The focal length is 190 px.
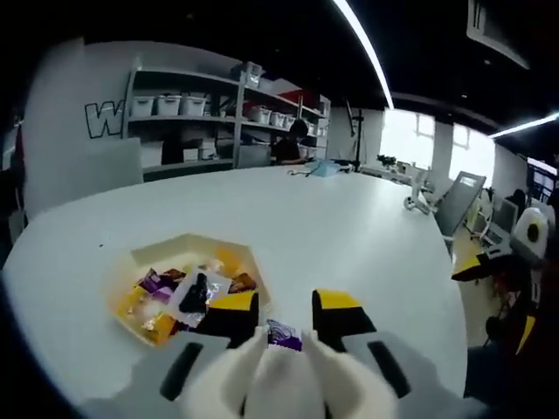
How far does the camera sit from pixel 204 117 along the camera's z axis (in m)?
1.810

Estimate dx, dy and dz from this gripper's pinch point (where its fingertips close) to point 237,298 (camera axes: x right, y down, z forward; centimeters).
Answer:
(-2.4, 0.1, -2.6)

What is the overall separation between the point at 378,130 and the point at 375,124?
0.717 ft

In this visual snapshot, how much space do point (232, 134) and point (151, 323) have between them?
10.369 feet

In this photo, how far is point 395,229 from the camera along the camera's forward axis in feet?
1.468

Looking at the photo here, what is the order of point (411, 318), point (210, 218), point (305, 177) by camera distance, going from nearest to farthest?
1. point (411, 318)
2. point (210, 218)
3. point (305, 177)

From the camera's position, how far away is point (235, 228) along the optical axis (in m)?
0.392

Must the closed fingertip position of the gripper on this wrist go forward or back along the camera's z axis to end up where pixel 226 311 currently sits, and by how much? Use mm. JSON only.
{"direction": "back", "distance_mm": 42}

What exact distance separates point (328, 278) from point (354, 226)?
9.08 inches

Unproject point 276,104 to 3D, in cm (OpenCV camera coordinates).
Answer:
(-12.0, -198.3, 304.2)

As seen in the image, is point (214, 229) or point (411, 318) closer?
point (411, 318)

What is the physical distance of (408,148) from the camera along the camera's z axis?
13.708ft

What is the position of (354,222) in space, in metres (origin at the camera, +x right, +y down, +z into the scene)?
(0.195, 0.032, 0.478)

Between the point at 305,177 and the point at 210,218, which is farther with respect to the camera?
the point at 305,177

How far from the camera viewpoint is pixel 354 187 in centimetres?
96.3

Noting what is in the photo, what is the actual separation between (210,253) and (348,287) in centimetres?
21.3

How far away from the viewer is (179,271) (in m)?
0.203

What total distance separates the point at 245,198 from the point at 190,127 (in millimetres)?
2377

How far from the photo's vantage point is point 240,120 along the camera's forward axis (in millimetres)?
2223

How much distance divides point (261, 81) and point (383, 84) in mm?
2436

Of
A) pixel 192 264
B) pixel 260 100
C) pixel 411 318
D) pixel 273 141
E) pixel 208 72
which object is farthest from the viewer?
pixel 273 141

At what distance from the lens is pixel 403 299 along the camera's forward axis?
0.666ft

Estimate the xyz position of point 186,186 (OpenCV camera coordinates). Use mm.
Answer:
(-417, -104, 717)

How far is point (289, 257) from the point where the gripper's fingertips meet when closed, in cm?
18.6

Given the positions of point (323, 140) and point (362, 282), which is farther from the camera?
point (323, 140)

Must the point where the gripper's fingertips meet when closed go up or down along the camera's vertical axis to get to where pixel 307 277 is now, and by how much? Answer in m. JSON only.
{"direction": "down", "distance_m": 0.049}

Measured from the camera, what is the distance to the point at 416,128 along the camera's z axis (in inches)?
152.24
